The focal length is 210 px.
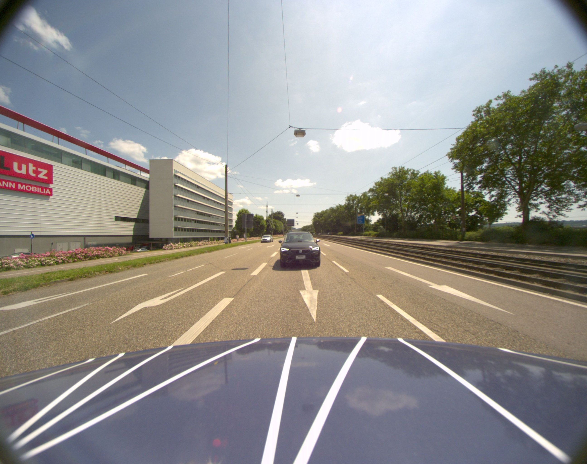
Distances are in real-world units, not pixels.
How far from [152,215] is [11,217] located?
26.9 metres

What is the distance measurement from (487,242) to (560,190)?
26.7 ft

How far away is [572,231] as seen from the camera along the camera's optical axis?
19405mm

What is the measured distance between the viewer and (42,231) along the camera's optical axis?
45350 mm

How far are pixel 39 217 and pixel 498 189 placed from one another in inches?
3320

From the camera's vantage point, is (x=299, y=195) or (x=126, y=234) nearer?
(x=299, y=195)

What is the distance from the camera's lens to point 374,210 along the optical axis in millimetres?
53454

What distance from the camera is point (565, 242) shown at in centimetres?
1932

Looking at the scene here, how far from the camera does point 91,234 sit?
5583cm

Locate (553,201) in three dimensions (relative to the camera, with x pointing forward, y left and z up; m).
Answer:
(24.11, -30.28, 3.79)

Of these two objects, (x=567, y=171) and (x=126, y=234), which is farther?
(x=126, y=234)

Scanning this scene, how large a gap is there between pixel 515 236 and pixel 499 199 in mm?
4903

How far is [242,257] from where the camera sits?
1503 centimetres

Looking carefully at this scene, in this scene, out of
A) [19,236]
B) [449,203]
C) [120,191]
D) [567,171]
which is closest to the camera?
[567,171]

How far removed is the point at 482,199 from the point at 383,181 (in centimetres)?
1835

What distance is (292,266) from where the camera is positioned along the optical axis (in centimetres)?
1031

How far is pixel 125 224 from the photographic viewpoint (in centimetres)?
6685

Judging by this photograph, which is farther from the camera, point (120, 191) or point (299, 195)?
point (120, 191)

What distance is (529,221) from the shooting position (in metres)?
23.0

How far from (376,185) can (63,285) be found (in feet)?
206

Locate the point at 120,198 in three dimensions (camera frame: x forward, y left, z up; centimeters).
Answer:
(6494, 5494, 1127)

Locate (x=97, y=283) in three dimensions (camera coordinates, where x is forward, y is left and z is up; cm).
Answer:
(777, 746, -187)

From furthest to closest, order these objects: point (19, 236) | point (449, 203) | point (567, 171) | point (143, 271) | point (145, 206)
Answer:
point (145, 206), point (19, 236), point (449, 203), point (567, 171), point (143, 271)
